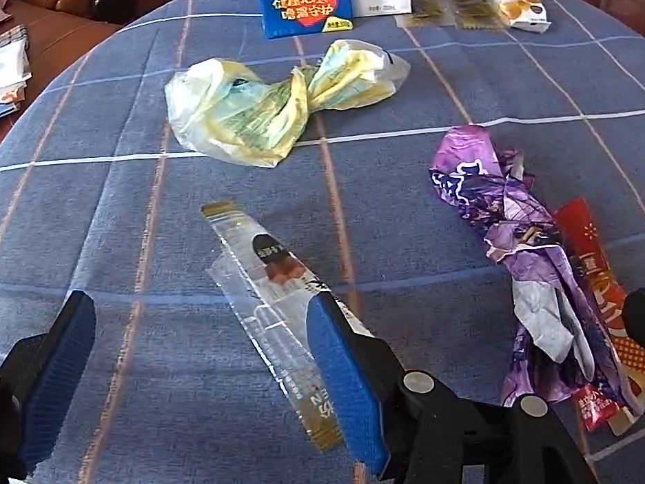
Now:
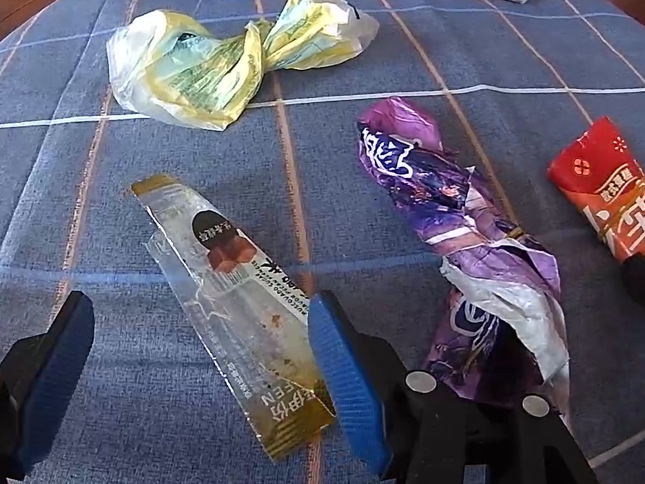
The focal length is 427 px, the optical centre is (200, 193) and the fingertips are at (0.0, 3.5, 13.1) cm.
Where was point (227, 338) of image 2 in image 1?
[280, 349]
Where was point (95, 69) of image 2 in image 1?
[151, 109]
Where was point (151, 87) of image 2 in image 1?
[209, 128]
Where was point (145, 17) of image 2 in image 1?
[202, 65]
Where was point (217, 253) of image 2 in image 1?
[272, 267]
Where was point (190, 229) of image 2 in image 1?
[250, 248]
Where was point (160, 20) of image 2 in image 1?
[216, 68]
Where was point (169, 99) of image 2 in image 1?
[226, 140]
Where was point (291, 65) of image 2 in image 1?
[333, 106]
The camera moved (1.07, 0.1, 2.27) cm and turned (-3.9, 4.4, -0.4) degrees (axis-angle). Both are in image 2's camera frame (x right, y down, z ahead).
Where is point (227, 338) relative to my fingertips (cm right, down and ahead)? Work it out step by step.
Same point in image 1: (280, 349)
Lens distortion: too large to triangulate
Estimated depth: about 12.2 cm
Right of the camera: about 0.8 cm
Down from the camera: about 4.3 cm
Offset = (right, down, depth) - fingertips = (0.8, 4.3, 12.2) - (0.0, 3.5, 13.1) = (0.8, 0.8, -0.9) cm
Between the fingers? yes
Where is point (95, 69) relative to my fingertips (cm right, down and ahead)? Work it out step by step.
Same point in image 1: (151, 109)
Lens distortion: too large to triangulate
Estimated depth: about 24.4 cm
Right of the camera: about -6.3 cm
Down from the camera: about -7.4 cm
Offset = (right, down, depth) - fingertips = (-6.3, -7.4, 24.4) - (0.0, 3.5, 13.1) = (-6.3, -10.9, 11.3) cm
Between the fingers? no
